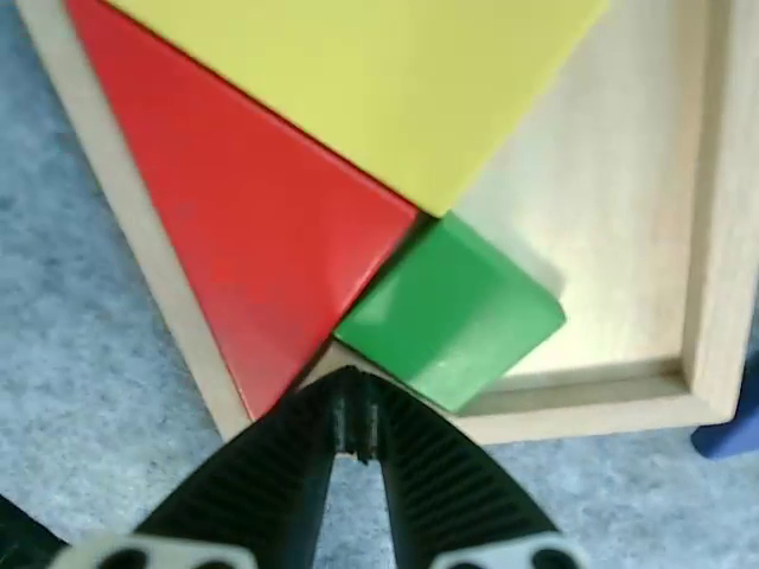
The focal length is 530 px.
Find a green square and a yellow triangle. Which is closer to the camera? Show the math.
Green square: at (457, 314), depth ≈ 10.8 cm
Yellow triangle: at (391, 70), depth ≈ 8.6 cm
Comparison: 8.6 < 10.8
Closer: yellow triangle
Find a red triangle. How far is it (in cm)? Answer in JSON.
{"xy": [237, 237], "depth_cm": 10.3}
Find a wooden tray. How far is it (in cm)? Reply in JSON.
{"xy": [700, 237], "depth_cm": 10.0}
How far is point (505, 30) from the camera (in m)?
0.08
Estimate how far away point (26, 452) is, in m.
0.15
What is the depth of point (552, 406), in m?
0.12
